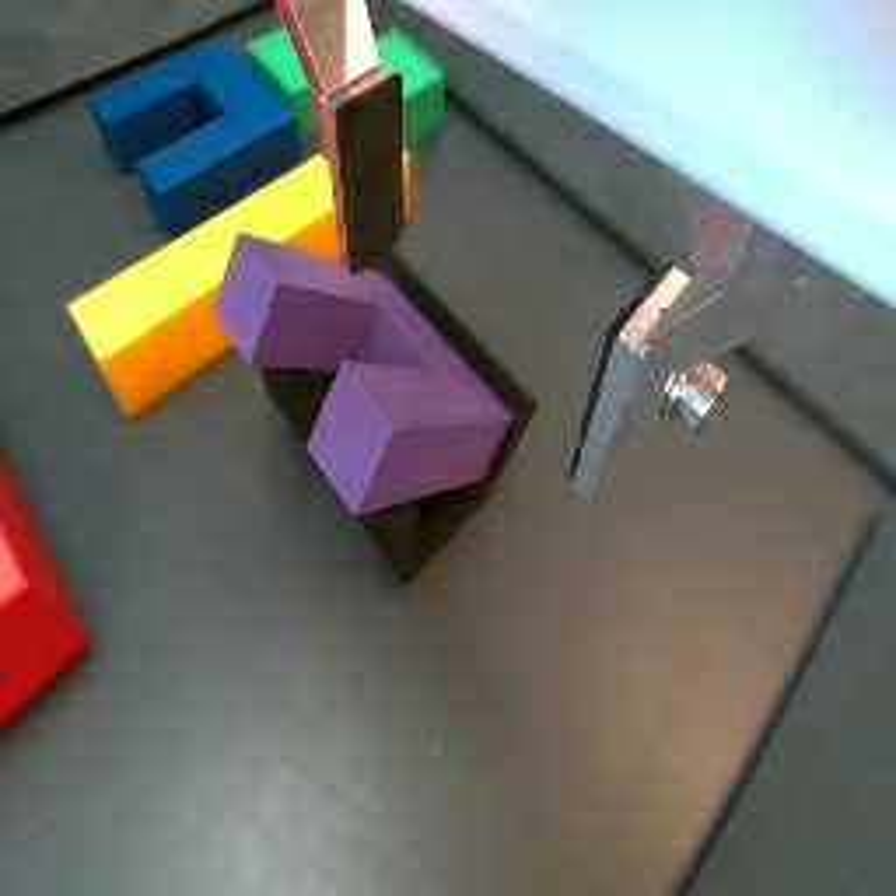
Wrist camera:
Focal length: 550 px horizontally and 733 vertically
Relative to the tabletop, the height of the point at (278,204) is 1.4 inches.
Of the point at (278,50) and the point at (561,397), the point at (561,397) is lower.
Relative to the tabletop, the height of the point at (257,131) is 1.2 inches.
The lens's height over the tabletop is 9.7 inches.
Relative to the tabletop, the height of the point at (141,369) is 0.8 inches.
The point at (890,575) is 0.7 inches above the tabletop.
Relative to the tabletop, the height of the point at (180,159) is 1.2 inches.
